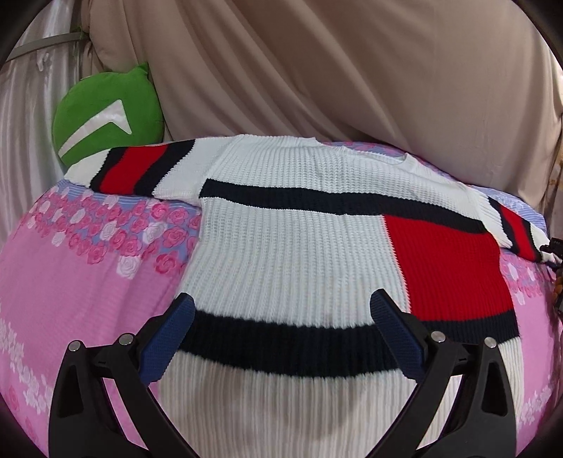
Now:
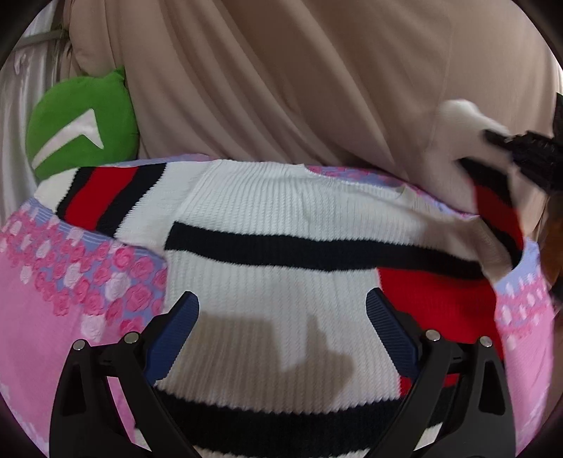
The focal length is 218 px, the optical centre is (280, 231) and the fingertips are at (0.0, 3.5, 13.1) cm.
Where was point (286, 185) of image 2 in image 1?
[300, 151]
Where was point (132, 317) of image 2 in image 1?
[168, 251]
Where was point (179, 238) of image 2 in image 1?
[212, 190]
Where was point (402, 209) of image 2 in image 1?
[404, 172]
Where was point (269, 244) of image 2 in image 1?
[287, 194]
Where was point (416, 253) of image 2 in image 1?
[419, 206]
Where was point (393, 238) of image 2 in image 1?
[396, 193]
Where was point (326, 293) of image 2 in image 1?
[337, 229]
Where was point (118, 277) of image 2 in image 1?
[155, 225]
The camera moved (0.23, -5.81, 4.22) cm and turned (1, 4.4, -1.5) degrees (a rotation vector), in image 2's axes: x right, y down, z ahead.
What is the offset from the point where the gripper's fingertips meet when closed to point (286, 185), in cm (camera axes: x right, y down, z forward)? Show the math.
Same point in image 1: (300, 151)
Lens distortion: too large to triangulate
Depth: about 29.3 cm
Right of the camera: about 0.8 cm
Down from the camera: about -6.4 cm
Offset = (right, down, depth) - fingertips = (0.8, -6.4, 29.3) - (0.0, 3.5, 13.1) = (0.8, -9.9, 16.2) cm
Between the fingers? no
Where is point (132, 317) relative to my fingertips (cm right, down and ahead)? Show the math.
Same point in image 1: (168, 251)
Lens distortion: too large to triangulate
Depth: about 15.5 cm
Right of the camera: about -13.7 cm
Down from the camera: about 7.9 cm
Offset = (right, down, depth) - fingertips = (-13.7, 7.9, 15.5) - (0.0, 3.5, 13.1) = (-13.7, 4.4, 2.4) cm
Between the fingers? no
